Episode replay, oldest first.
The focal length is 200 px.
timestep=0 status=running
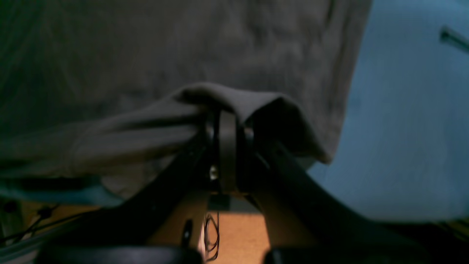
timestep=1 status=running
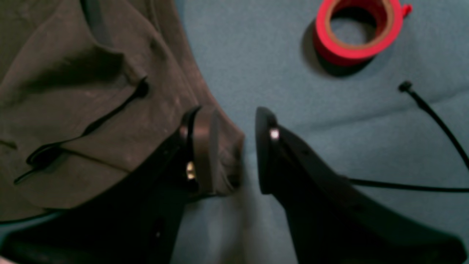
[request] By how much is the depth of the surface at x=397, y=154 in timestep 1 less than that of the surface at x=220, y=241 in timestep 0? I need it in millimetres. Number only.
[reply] 784
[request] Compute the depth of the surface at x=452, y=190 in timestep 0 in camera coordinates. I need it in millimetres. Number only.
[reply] 147
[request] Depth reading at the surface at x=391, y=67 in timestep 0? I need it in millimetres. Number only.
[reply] 154
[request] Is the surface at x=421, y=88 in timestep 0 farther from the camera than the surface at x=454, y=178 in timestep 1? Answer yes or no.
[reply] yes
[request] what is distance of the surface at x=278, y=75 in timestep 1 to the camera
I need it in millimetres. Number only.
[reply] 144
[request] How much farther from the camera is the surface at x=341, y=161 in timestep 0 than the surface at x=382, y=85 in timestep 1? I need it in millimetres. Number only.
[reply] 27
